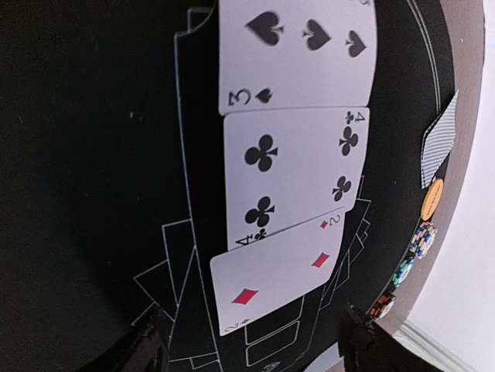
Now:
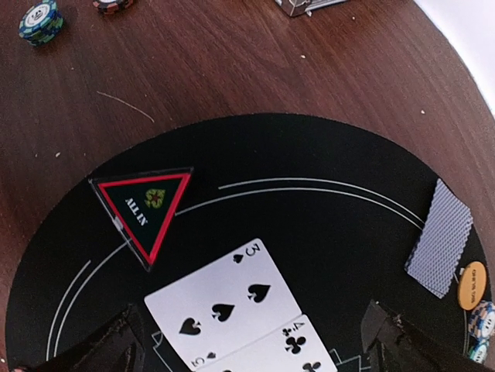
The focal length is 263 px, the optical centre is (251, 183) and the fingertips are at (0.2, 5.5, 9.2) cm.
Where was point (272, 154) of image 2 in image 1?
out of view
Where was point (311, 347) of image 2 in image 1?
[356, 156]
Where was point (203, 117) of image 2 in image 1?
out of view
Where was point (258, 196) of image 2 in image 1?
out of view
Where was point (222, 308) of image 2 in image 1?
[317, 32]
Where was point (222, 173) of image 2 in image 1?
out of view
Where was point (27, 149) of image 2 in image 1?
out of view
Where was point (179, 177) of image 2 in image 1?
out of view
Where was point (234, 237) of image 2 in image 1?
out of view
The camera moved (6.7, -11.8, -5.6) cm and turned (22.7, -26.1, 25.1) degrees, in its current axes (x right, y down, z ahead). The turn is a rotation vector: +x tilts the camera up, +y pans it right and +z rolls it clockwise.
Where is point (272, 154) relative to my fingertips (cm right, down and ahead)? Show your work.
Match in image 1: out of view, so can't triangulate
Depth ≈ 17.2 cm
Right of the camera = (x − centre x) × depth ÷ focal length = (272 − 251) × 17.2 ÷ 263 = 1.4 cm
Down from the camera = (y − centre y) × depth ÷ focal length = (154 − 183) × 17.2 ÷ 263 = -1.9 cm
Offset = (right, down, depth) − fingertips = (1.4, -1.9, 17.2) − (0.2, 5.5, 9.2) = (1.2, -7.4, 8.0) cm
Would the fingertips close on that exact spot? no
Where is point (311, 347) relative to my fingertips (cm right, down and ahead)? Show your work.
Match in image 1: (356, 156)
Lens distortion: significant, but it mostly cancels in the depth
With the camera's turn undone = (356, 156) rotated by (-22.7, 26.1, -25.1) degrees = (531, 178)
Parallax in x = 531 − 311 = 220 px
Pixels from centre = 531 − 251 = 280 px
Depth = (focal length × move right − pixels from centre × move ahead) ÷ parallax = (263 × 6.7 − 280 × (-5.6)) ÷ 220 = (1762.1 − (-1568)) ÷ 220 = 3330.1 ÷ 220 = 15.1 cm
Right of the camera ≈ 4.1 cm
Down from the camera ≈ 11.1 cm
Offset = (right, down, depth) − fingertips = (4.1, 11.1, 15.1) − (0.2, 5.5, 9.2) = (3.9, 5.6, 5.9) cm
Would the fingertips close on that exact spot? no
